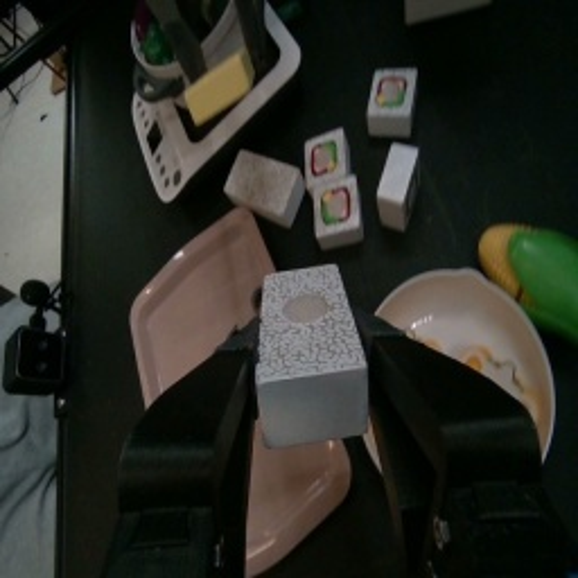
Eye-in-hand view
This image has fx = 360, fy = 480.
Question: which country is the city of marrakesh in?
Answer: marrakesh is in morocco.

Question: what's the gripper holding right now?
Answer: it's holding a white speckled block with a pale round spot on top.

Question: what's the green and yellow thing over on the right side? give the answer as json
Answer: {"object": "toy corn"}

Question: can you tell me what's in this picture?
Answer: a black gripper holds a speckled white block above a dark table with a tray, a bowl, some toy sushi-like blocks, toy corn and a white basket of items.

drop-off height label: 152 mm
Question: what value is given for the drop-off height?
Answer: 152 mm

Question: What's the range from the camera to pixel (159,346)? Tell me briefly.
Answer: 0.334 metres or so.

